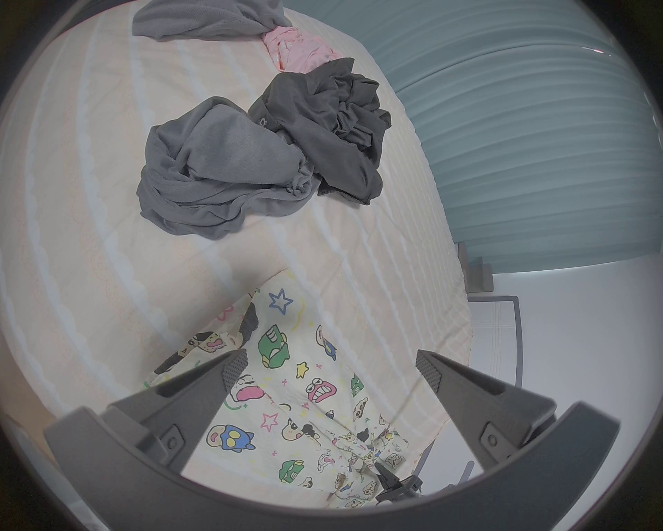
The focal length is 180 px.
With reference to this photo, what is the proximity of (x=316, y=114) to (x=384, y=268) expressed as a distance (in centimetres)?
30.3

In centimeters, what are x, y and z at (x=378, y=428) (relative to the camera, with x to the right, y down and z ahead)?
(10.4, 35.5, 29.9)

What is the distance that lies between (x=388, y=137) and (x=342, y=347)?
0.634m

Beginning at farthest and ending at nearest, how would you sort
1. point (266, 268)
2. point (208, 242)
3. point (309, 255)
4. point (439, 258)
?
point (439, 258)
point (309, 255)
point (266, 268)
point (208, 242)

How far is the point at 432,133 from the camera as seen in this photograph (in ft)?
3.175

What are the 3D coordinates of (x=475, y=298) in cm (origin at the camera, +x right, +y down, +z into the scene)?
(120.4, 27.3, 123.3)

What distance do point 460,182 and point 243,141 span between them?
150.1 centimetres

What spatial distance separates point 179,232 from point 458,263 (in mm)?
1397

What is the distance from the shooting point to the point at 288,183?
0.182 meters

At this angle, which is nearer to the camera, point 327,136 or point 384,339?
point 327,136

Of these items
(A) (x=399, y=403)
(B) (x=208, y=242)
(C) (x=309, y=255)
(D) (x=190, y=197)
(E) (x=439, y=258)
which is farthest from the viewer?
(E) (x=439, y=258)

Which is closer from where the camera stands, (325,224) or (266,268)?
(266,268)

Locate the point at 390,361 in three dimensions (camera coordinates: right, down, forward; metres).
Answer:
(0.134, 0.217, 0.365)

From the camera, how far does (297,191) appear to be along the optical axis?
19.0 centimetres

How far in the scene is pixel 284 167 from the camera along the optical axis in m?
0.157

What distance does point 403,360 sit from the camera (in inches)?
16.18

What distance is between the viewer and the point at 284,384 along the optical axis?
0.179 meters

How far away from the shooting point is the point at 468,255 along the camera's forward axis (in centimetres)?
143.5

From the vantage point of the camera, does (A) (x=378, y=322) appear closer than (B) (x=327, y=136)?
No

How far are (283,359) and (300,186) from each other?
7.70 inches

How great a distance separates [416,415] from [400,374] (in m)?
0.281

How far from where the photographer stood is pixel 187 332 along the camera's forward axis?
0.437 feet

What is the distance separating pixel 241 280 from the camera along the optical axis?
176mm
